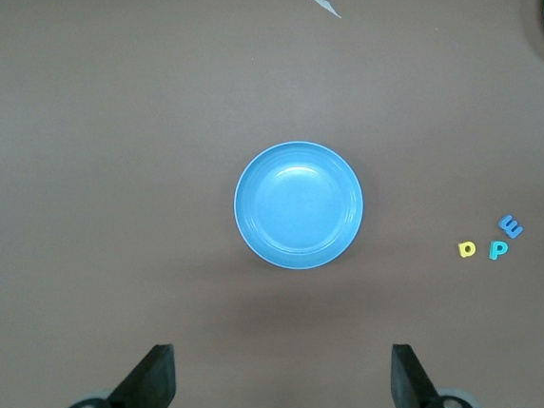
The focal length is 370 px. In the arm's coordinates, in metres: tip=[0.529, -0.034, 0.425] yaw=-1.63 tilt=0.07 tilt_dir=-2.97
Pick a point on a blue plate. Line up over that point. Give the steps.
Blue plate: pixel (299, 199)
Where the gripper would land: (296, 211)
Error right in the image ≈ 0.005 m
Error up in the image ≈ 0.020 m
Image right, in the arm's axes = (cos(yaw), sin(yaw)) = (cos(-1.63), sin(-1.63)) = (-0.059, -0.998)
Image up, in the arm's axes = (-sin(yaw), cos(yaw)) = (0.998, -0.059)
Move = error right × image right + error up × image up = 0.005 × (-0.059, -0.998) + 0.020 × (0.998, -0.059) = (0.020, -0.006) m
Target = tip + move = (0.529, -0.034) + (0.020, -0.006) = (0.549, -0.040) m
Distance to move = √(0.020² + (-0.006)²) = 0.021 m
Lined up before moving (within 0.02 m)? 0.021 ≥ 0.02, so no
